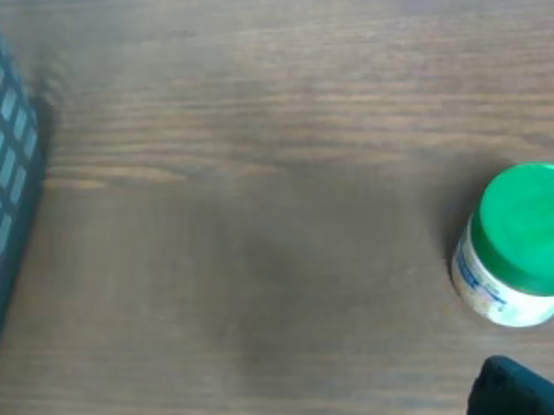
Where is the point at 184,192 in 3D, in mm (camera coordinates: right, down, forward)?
(-68, -11, 441)

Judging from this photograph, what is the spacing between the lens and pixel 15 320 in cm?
40.4

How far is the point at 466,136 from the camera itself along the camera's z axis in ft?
1.471

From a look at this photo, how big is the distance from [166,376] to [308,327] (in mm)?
95

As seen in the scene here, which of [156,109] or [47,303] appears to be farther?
[156,109]

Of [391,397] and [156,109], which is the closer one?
[391,397]

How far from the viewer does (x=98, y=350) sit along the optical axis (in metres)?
0.392

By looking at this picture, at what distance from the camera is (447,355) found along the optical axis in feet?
1.252

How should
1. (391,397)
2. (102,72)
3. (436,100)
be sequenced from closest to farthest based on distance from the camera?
1. (391,397)
2. (436,100)
3. (102,72)

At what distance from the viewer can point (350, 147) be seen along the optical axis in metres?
0.449

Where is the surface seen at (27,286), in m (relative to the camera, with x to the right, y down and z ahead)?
(-0.176, 0.056, 0.414)

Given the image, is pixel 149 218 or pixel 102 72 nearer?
pixel 149 218

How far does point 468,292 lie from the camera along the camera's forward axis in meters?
0.381

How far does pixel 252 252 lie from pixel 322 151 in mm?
93

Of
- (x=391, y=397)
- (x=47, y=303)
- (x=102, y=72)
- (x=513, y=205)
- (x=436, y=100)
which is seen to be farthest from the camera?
(x=102, y=72)

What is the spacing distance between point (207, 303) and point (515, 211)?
0.194m

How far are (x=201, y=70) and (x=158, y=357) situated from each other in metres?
0.232

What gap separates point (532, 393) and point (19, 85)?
377 mm

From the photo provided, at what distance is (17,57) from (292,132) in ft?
0.844

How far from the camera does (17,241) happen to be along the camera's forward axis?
15.89 inches

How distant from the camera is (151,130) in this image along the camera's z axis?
467 millimetres

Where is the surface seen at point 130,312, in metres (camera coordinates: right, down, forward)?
(-0.098, 0.070, 0.402)

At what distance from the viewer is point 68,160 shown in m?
0.459
